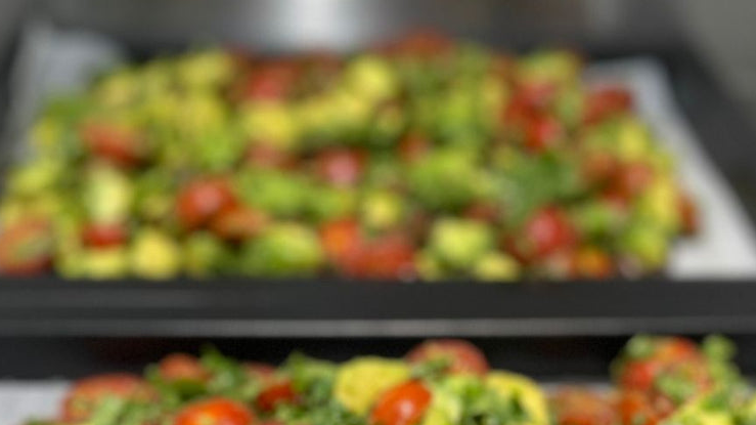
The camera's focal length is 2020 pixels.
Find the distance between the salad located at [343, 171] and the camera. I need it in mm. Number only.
741
